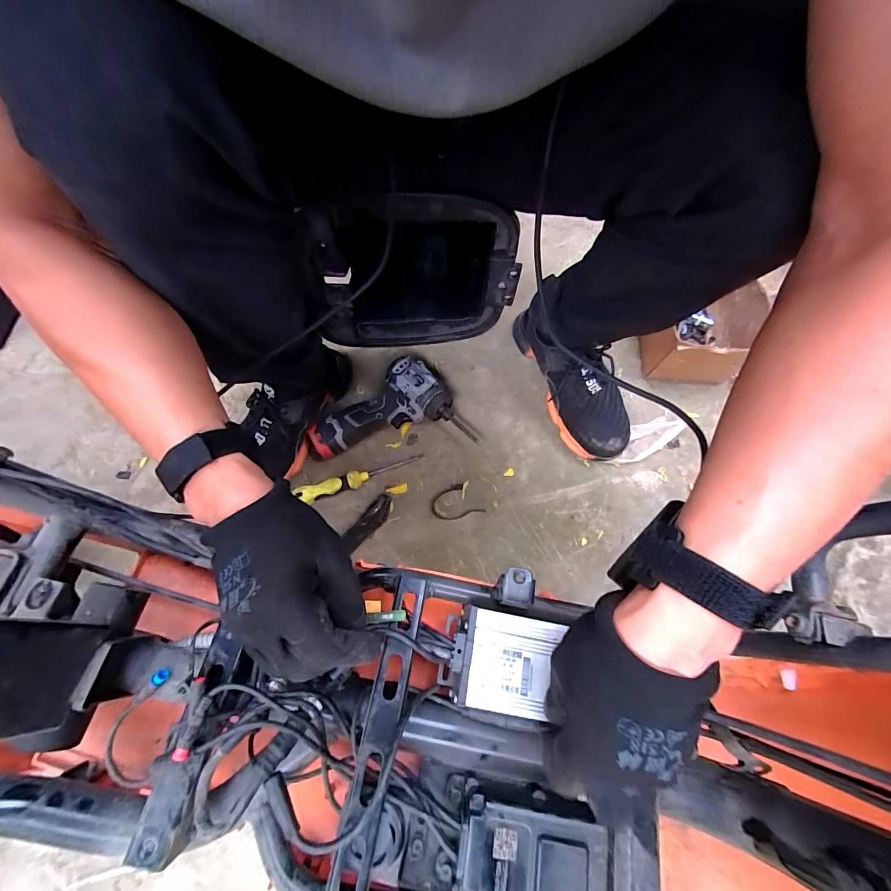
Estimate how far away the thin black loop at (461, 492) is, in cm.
58.2
